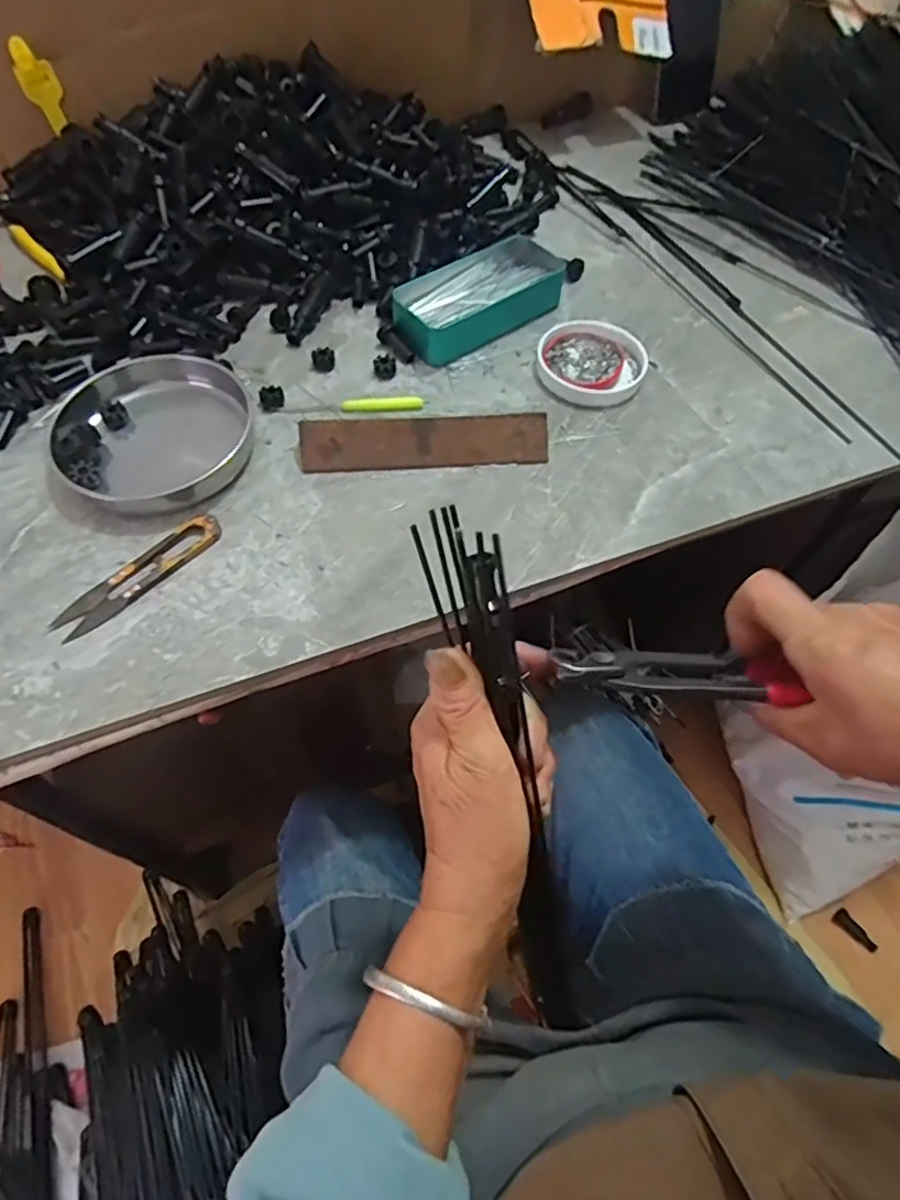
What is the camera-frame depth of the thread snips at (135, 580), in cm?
41.7
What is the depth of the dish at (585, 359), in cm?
53.4
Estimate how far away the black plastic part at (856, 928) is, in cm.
101.7
